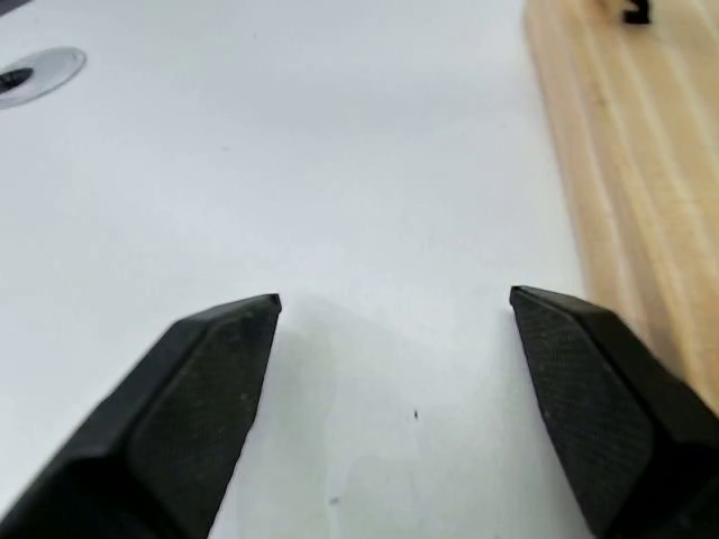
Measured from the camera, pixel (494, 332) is 10 cm away.
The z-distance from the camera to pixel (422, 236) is 12 cm.
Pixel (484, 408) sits 9 cm from the camera.
